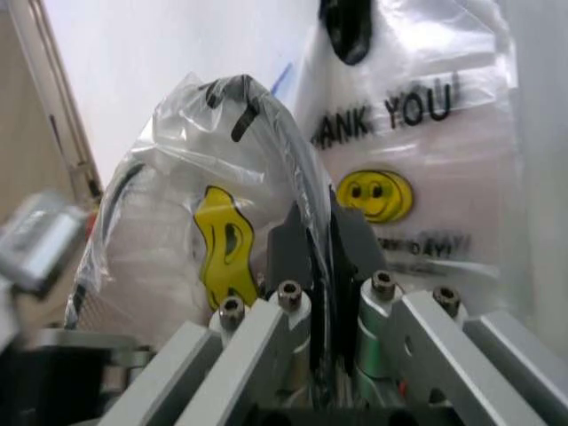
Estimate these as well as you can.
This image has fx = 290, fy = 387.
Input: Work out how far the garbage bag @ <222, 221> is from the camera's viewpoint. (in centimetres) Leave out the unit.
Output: 17.3
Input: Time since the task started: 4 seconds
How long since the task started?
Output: 4 seconds
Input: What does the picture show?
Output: A robot gripper is at a clear plastic bag printed with yellow smiley faces and black lettering, over a white surface.
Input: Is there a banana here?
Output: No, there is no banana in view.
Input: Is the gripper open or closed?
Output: It looks closed, pinching the plastic.
